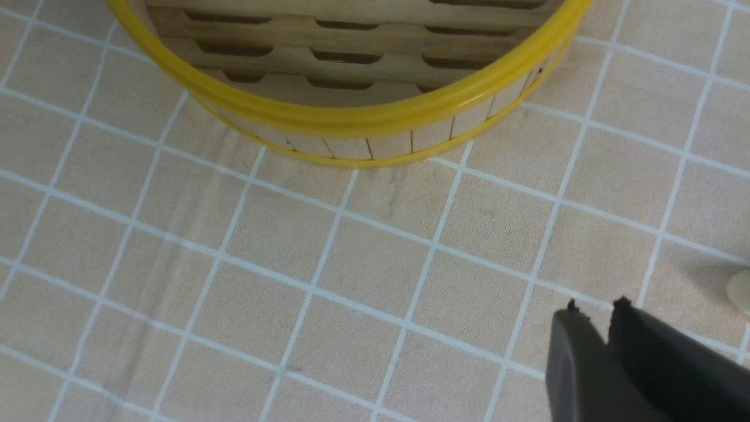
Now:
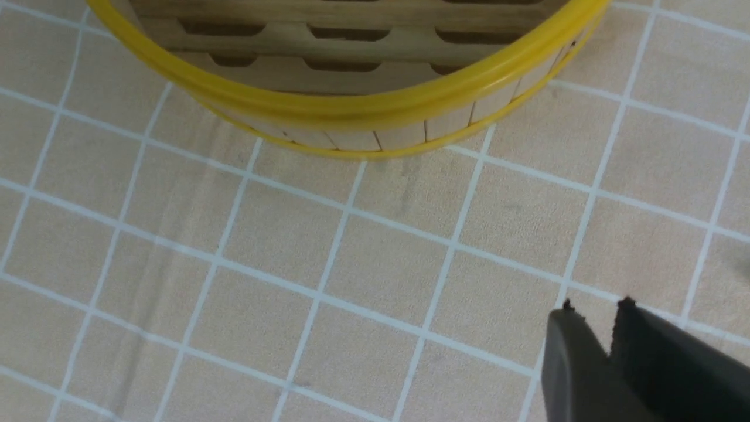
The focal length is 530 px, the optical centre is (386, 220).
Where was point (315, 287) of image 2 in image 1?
[309, 281]
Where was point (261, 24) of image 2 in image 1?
[269, 47]
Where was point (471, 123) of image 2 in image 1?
[451, 137]
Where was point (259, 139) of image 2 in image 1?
[263, 148]
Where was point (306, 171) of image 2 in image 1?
[304, 177]
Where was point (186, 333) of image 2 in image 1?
[189, 322]
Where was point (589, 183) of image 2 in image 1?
[554, 193]
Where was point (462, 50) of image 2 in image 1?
[445, 74]
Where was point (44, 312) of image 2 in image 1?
[57, 300]
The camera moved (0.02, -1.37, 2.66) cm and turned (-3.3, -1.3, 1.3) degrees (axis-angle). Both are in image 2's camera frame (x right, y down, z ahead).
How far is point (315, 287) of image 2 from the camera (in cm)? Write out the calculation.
Same point in image 1: (309, 281)
Lens distortion: small
Without the rotation = (309, 281) rotated by (3.3, 1.3, -1.3) degrees = (323, 252)
Parallax in y = 252 - 287 = -35 px
Pixels from centre = 252 - 220 = 32 px
Depth = (focal length * move down - pixels from centre * move ahead) / parallax = (530 * (-1.37) - 32 * 2.66) / (-35) = (-726.1 - 85.12) / (-35) = -811.22 / (-35) = 23.2 cm
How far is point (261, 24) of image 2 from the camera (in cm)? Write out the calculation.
Same point in image 1: (269, 47)
Lens distortion: small
Without the rotation = (269, 47) rotated by (3.3, 1.3, -1.3) degrees = (275, 16)
Parallax in x = 275 - 261 = 14 px
Pixels from centre = 275 - 386 = -111 px
Depth = (focal length * move right - pixels from centre * move ahead) / parallax = (530 * 0.02 - (-111) * 2.66) / 14 = (10.6 - (-295.26)) / 14 = 305.86 / 14 = 21.8 cm
